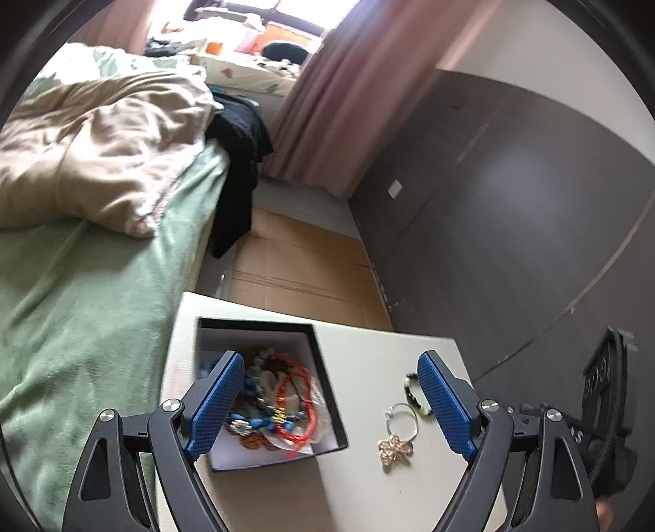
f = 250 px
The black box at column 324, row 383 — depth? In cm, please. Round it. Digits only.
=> 20
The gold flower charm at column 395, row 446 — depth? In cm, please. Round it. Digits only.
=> 23
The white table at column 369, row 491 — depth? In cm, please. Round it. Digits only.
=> 19
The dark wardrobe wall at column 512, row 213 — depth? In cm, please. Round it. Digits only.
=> 65
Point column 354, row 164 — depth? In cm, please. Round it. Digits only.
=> 145
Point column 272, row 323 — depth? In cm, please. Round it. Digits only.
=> 21
